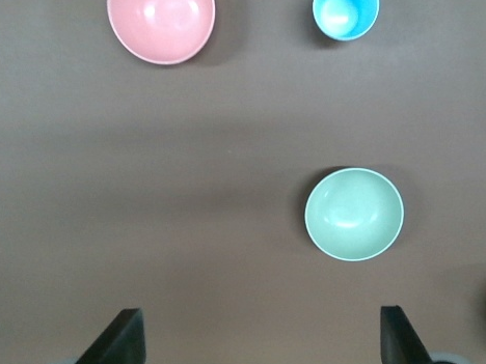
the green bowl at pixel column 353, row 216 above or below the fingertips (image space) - above
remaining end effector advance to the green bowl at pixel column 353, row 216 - 422 millimeters
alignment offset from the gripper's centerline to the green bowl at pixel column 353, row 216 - right 108 millimeters, down 64 millimeters
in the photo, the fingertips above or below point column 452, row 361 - above
